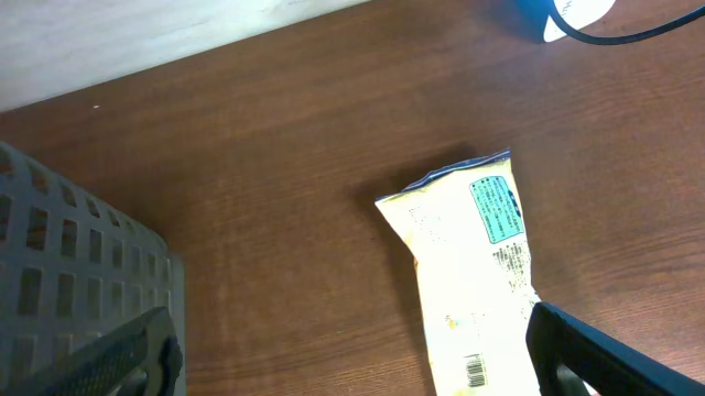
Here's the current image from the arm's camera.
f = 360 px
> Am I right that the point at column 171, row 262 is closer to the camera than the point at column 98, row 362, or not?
nope
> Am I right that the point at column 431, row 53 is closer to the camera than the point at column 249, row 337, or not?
nope
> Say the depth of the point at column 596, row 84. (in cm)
39.1 cm
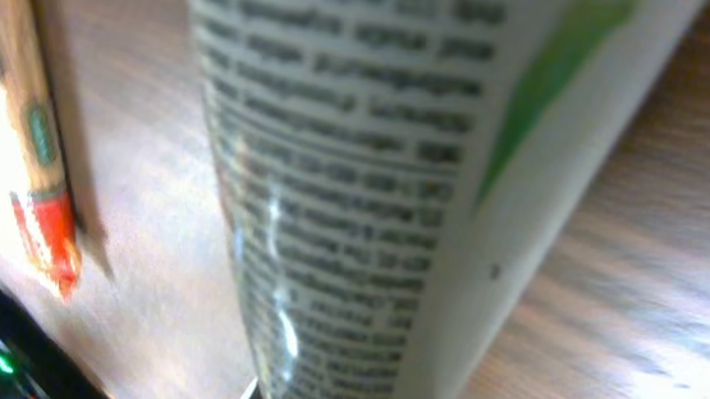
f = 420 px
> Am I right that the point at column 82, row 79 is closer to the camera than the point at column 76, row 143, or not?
yep
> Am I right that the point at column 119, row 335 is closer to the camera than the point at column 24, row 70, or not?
nope
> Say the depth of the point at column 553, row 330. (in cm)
9.6 cm
